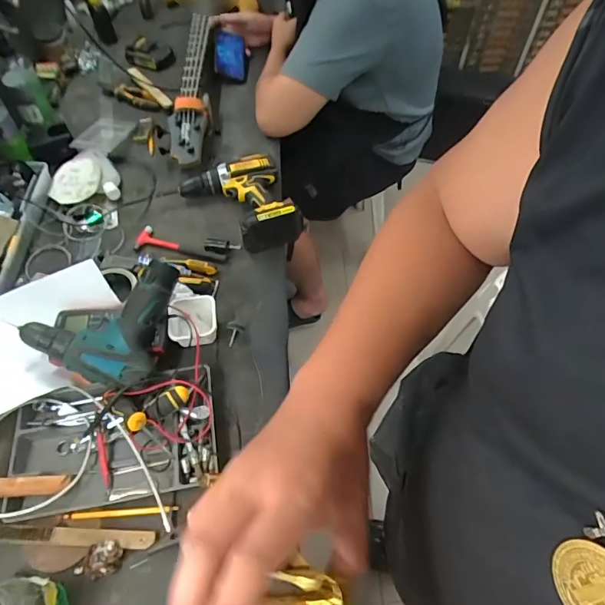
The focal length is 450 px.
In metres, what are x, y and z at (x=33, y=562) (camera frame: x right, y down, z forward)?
(-0.336, 0.325, 0.563)

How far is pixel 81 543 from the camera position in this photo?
0.567 m

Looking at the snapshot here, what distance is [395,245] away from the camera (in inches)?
16.10

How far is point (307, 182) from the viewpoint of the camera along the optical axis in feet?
3.901

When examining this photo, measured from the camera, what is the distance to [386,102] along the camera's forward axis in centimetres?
114.4

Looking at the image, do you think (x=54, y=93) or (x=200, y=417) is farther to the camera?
(x=54, y=93)

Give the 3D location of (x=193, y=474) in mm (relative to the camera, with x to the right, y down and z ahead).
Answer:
(-147, 230, 605)

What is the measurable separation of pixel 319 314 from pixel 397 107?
0.715m

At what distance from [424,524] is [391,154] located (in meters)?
1.120

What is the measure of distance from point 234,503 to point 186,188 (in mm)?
735

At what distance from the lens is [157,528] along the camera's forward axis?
0.580 metres

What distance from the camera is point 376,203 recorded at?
143.9 cm

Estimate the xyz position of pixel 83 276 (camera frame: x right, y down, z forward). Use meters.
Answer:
(-0.339, -0.040, 0.697)

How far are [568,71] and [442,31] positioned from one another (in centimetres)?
113.0

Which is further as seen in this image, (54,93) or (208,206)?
(54,93)

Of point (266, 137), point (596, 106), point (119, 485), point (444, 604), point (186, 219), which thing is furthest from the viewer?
point (266, 137)

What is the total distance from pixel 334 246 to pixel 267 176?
574 mm

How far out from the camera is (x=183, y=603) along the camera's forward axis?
9.05 inches

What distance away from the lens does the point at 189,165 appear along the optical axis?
91.5cm

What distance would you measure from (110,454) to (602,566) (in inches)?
23.38

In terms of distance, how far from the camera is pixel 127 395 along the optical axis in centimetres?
63.2

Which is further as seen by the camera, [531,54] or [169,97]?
[531,54]

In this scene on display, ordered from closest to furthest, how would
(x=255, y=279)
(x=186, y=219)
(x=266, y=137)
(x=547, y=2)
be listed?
(x=255, y=279)
(x=186, y=219)
(x=266, y=137)
(x=547, y=2)
